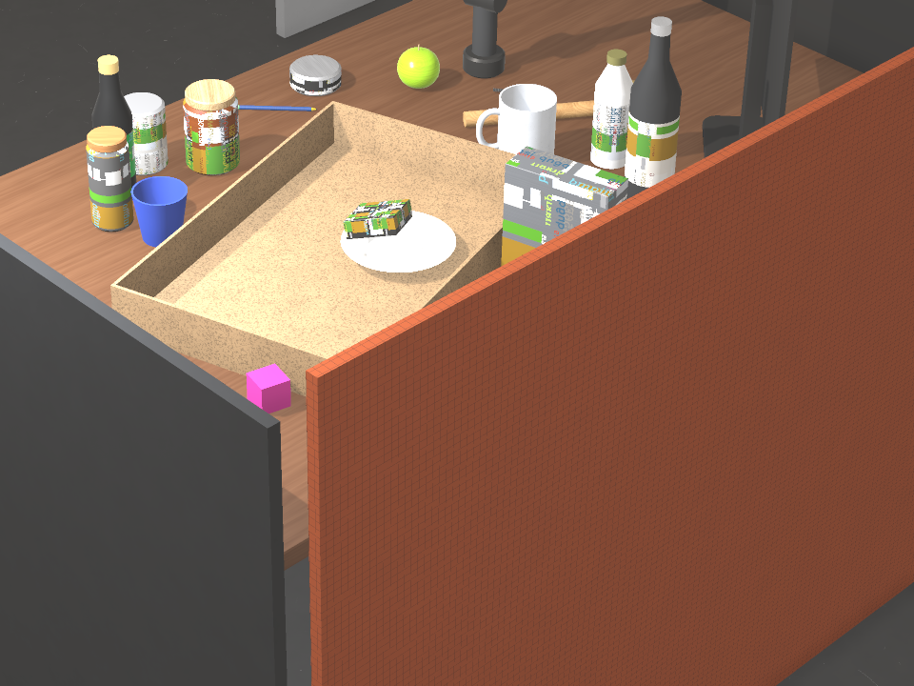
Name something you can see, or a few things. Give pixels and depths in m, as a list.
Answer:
- bottle (653, 115): 3.516 m
- can (315, 75): 3.859 m

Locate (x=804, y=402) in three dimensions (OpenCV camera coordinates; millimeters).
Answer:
(517, 89, 3528)

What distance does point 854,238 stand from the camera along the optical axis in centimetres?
342.1

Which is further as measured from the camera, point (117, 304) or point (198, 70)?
point (198, 70)

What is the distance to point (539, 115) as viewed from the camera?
3.640 m

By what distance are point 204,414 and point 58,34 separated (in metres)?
2.975

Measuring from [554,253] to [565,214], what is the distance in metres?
0.410

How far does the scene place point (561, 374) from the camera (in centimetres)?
302.3

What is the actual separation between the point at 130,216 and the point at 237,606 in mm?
760

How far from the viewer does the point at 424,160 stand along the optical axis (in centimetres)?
367.7

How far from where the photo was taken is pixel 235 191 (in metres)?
3.507

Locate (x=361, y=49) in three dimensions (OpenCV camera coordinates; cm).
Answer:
(-16.2, -49.7, 401.0)

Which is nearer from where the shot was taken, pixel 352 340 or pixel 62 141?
pixel 352 340

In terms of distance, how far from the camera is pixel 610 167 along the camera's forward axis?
3.705m

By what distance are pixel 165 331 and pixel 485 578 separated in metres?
0.572

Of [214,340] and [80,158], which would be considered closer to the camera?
[214,340]

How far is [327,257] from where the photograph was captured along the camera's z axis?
3477mm

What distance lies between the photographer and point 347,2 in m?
5.772
